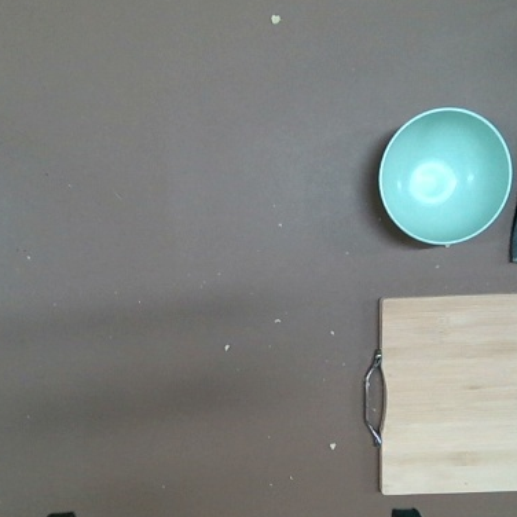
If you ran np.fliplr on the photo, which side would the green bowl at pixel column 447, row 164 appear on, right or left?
Left

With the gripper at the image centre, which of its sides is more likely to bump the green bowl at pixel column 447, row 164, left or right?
Right

